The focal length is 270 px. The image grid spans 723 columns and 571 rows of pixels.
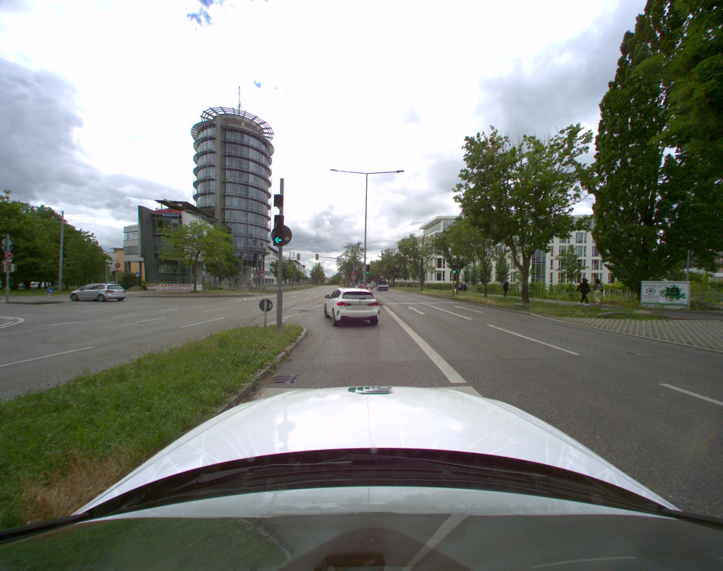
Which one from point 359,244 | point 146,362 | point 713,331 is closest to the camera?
point 146,362

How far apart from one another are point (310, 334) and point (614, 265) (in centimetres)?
2070

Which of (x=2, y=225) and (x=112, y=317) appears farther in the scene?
(x=2, y=225)

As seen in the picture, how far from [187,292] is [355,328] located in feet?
137

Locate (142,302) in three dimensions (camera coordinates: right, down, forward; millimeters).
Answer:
(-20954, 1688, 25283)

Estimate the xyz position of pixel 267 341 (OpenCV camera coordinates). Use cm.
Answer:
(-233, 135, 640)

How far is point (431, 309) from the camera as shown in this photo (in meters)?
17.1

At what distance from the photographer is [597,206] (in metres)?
14.9

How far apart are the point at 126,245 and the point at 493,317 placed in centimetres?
8336

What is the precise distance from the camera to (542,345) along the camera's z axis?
679cm

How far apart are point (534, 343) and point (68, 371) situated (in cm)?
1000

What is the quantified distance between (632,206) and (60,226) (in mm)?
70110

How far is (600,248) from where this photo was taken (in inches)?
690

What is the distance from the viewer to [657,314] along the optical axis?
454 inches

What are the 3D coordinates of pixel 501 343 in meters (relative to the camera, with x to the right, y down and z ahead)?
(3.55, 1.54, 7.15)

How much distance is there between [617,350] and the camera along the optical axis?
20.1 ft

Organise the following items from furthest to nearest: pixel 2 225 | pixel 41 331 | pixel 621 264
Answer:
pixel 2 225
pixel 621 264
pixel 41 331

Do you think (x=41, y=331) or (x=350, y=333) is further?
(x=41, y=331)

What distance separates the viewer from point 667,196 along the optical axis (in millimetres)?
14843

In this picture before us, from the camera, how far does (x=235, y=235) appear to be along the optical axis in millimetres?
71339

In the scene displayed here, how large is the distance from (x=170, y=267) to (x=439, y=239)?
59025 millimetres

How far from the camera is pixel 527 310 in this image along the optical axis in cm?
1401

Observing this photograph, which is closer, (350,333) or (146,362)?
(146,362)
